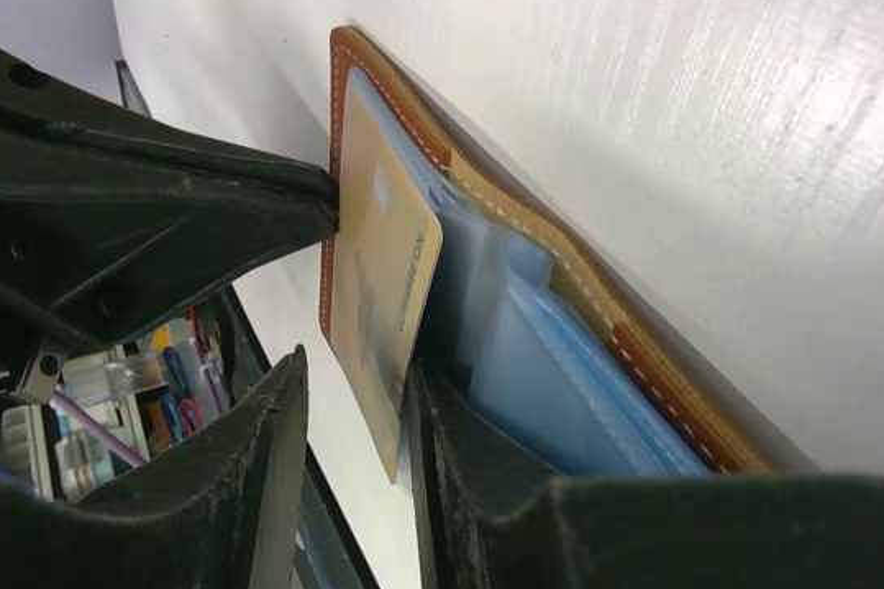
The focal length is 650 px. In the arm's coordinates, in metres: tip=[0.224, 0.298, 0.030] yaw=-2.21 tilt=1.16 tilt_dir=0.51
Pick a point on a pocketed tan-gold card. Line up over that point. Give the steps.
Pocketed tan-gold card: at (387, 241)
Where the gripper would land: (384, 359)
Error right in the image ~ 0.002 m
Error up in the image ~ 0.031 m
Image right, in the arm's axes = (cos(yaw), sin(yaw)) = (cos(-2.21), sin(-2.21)) = (-0.597, -0.803)
Image up, in the arm's axes = (-sin(yaw), cos(yaw)) = (0.803, -0.597)
Move = error right * image right + error up * image up = 0.002 * (-0.597, -0.803) + 0.031 * (0.803, -0.597) = (0.024, -0.020) m
New position = tip + move = (0.224, 0.298) + (0.024, -0.020) = (0.248, 0.278) m
Length of the move = sqrt(0.024**2 + (-0.020)**2) = 0.031 m
Lined up before moving (within 0.02 m)? 0.031 >= 0.02, so no
